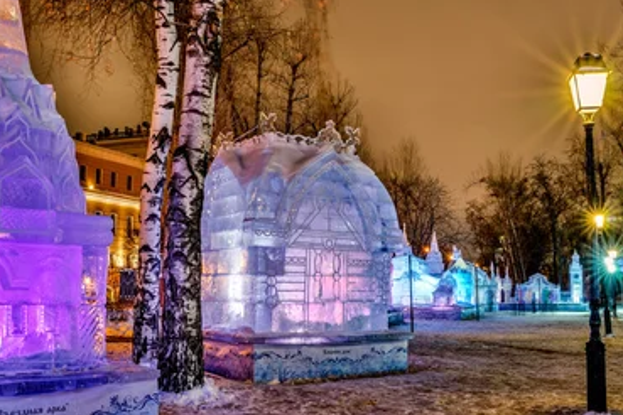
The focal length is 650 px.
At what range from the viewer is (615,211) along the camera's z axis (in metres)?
54.3

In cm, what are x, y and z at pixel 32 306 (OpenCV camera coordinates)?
(-276, 98, 627)

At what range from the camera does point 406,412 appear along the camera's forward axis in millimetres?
8866

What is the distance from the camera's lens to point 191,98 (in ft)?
30.9

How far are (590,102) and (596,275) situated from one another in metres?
2.41

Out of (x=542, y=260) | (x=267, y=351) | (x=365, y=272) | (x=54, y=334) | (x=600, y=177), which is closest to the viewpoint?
(x=54, y=334)

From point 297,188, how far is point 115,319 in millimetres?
15956

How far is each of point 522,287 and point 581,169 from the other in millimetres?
11051

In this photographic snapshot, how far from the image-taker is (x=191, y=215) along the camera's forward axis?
9.31 metres

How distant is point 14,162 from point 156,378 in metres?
2.59

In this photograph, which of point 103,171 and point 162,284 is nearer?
point 162,284

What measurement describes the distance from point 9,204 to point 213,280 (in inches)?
296

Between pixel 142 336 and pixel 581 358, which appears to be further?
pixel 581 358

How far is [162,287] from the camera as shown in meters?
9.76

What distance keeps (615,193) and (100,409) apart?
168ft

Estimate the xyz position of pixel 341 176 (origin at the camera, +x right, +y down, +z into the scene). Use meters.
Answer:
(0.64, -0.66, 13.91)

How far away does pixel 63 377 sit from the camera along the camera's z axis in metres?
5.90

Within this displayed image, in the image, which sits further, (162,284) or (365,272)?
(365,272)

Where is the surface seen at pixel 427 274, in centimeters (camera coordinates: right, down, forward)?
(709, 409, 3957)

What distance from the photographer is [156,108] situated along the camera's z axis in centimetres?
1015

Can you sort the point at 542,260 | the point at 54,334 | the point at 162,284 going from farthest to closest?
the point at 542,260 → the point at 162,284 → the point at 54,334

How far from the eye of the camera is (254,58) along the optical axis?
86.0 ft

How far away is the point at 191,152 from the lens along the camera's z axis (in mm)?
9281
